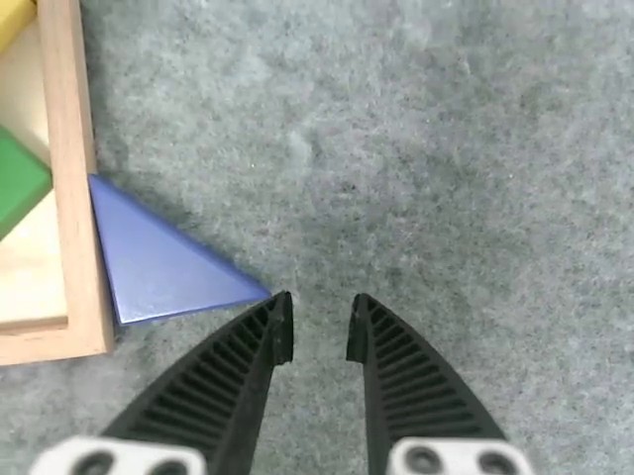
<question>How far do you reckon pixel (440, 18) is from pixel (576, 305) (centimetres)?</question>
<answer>Somewhere around 11.3cm.</answer>
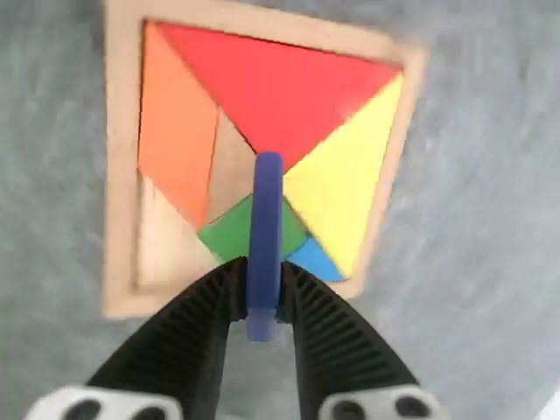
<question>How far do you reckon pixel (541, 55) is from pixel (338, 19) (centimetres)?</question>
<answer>Somewhere around 12.7cm.</answer>
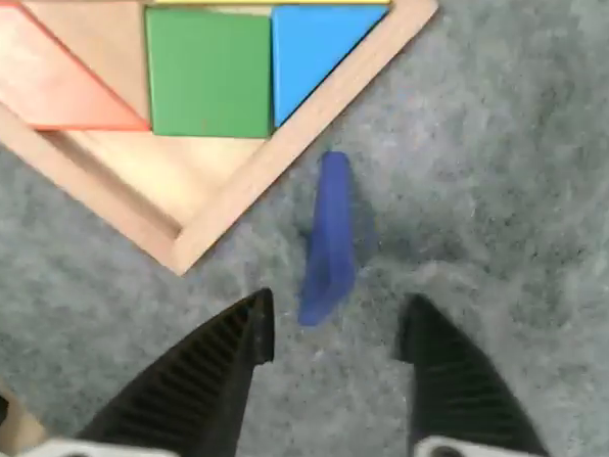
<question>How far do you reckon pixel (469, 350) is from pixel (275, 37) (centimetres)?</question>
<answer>Somewhere around 10.2cm.</answer>
